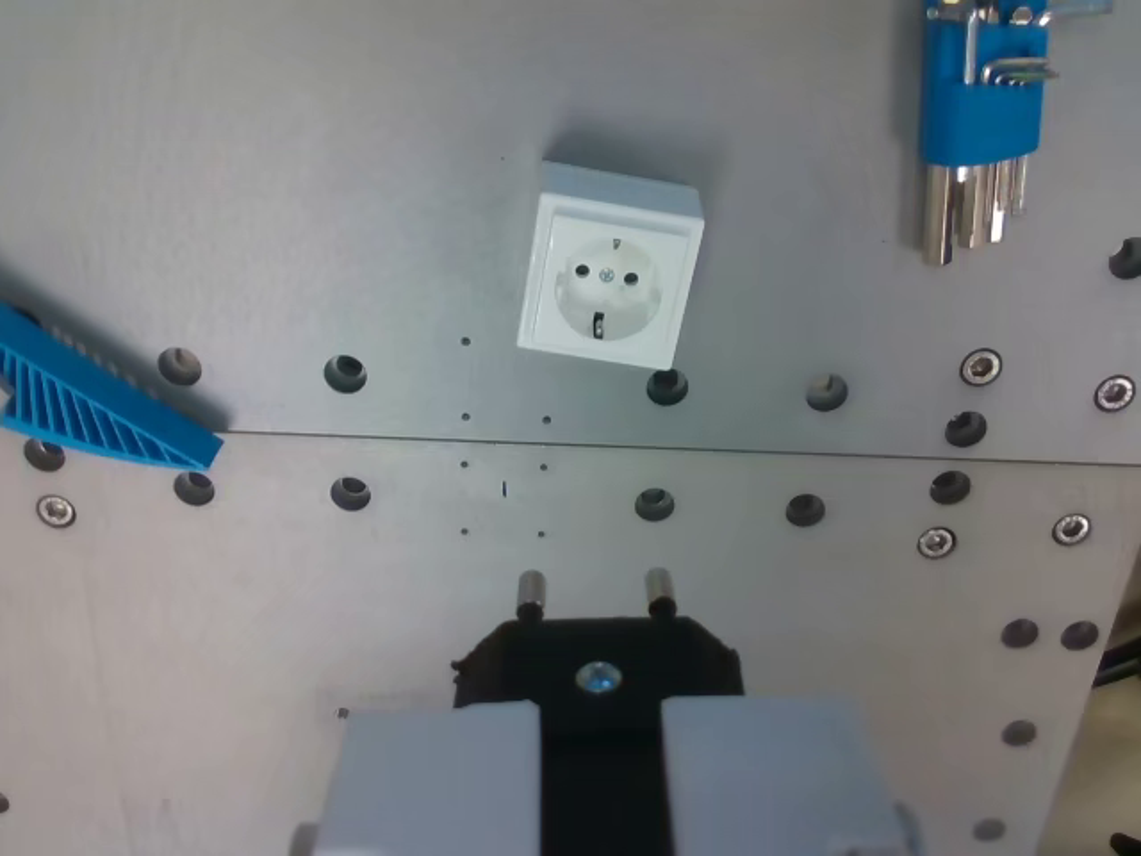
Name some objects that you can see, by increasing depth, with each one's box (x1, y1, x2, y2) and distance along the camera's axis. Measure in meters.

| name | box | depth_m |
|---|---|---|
| blue hex key set | [920, 0, 1112, 266] | 0.389 |
| blue plastic part | [920, 0, 1048, 168] | 0.399 |
| white power socket | [517, 162, 704, 369] | 0.409 |
| blue plastic part | [0, 305, 223, 471] | 0.436 |

